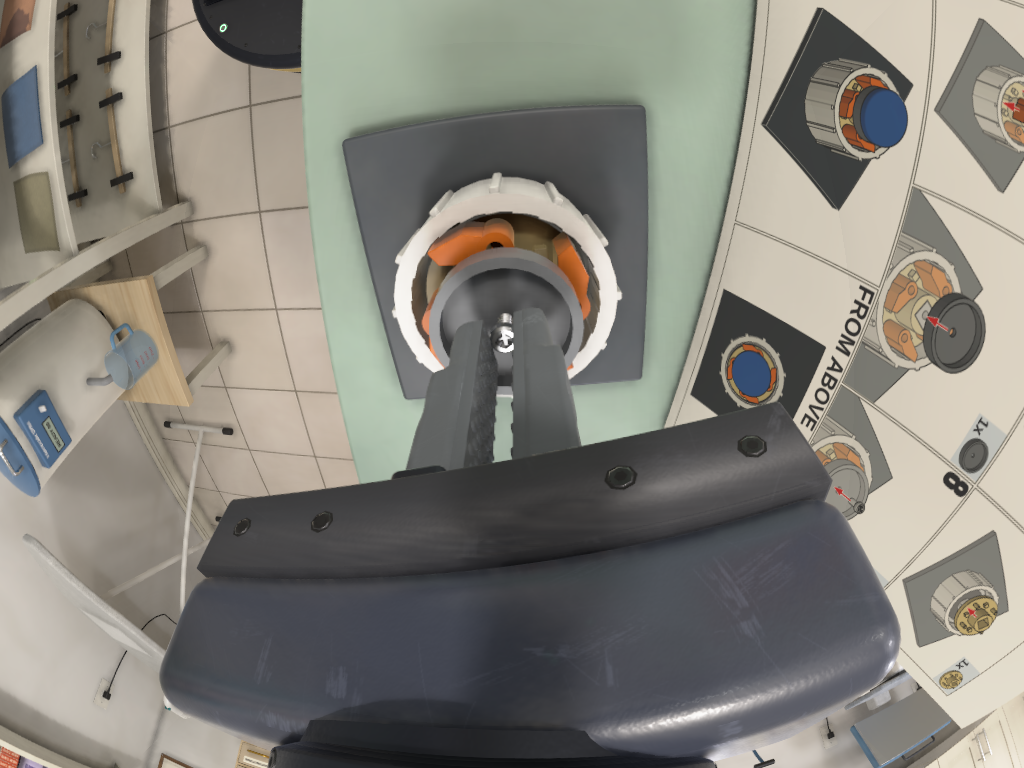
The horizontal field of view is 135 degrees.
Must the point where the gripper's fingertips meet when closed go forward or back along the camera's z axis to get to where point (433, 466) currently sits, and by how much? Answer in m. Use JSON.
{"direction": "back", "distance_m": 0.068}

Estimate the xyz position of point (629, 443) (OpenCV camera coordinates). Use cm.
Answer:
(1.8, 0.9, 6.6)

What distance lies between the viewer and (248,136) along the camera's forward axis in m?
0.887

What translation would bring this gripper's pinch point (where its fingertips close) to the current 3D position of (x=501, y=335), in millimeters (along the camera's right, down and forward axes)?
(-1, -1, -3)

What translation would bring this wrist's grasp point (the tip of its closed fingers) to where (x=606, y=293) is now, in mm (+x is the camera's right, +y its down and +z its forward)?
(42, -22, 20)

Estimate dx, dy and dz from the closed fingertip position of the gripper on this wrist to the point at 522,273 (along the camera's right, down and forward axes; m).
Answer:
(0.006, -0.025, 0.001)

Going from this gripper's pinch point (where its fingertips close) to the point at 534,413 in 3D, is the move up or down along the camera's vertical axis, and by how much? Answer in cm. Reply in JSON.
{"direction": "down", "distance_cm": 2.3}

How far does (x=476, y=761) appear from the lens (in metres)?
0.029

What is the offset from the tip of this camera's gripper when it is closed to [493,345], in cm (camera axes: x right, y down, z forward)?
(-0.4, 0.2, -0.2)

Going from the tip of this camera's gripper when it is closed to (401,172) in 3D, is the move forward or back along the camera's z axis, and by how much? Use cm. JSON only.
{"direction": "forward", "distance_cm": 3.6}

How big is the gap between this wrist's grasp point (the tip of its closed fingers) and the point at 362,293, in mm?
125

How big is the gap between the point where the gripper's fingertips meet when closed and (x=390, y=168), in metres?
0.111

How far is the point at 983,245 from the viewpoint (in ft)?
0.303

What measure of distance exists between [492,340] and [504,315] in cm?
1.6

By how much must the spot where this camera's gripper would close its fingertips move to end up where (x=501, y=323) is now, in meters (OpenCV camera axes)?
(-0.001, -0.005, -0.004)

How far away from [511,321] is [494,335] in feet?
0.045

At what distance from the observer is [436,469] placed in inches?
3.42

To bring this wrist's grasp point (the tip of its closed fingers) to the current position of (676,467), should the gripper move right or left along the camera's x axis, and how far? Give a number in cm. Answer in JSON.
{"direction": "right", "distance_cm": 2.6}

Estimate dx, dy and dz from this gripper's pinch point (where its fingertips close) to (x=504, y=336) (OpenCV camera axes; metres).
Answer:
(0.000, -0.001, -0.001)
